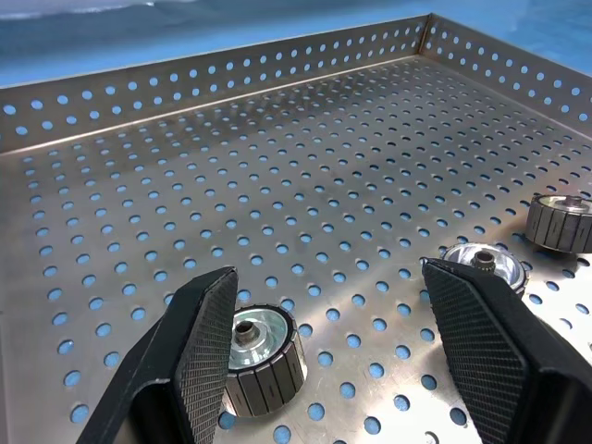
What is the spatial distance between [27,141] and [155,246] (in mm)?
143

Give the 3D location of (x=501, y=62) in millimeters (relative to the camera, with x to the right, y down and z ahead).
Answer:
(191, -154, 338)

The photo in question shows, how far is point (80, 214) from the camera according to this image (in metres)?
0.224

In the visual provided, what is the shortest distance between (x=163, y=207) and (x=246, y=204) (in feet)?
0.175

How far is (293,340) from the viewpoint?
0.139m

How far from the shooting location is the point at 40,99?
250mm

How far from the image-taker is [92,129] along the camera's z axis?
0.280 meters

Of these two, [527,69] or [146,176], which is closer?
[146,176]

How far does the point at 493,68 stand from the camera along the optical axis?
34.7 cm

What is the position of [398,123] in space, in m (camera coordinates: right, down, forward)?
(0.087, -0.089, 0.315)

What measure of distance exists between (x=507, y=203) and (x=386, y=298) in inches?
4.94

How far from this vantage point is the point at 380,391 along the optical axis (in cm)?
16.3

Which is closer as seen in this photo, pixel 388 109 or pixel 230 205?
pixel 230 205

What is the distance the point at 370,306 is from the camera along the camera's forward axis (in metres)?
0.192

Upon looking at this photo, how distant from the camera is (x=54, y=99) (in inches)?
10.00

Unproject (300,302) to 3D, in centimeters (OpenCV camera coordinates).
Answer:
(0.2, 4.0, 19.2)

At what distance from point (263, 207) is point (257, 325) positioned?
10.4 cm

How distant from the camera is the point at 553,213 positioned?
20.0cm

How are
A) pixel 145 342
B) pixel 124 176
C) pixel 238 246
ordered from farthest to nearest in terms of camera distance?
pixel 124 176 → pixel 238 246 → pixel 145 342

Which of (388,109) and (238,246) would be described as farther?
(388,109)

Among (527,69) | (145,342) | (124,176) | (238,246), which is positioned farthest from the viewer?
(527,69)

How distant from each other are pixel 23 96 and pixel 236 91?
0.158 metres

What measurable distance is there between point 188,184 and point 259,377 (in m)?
0.156
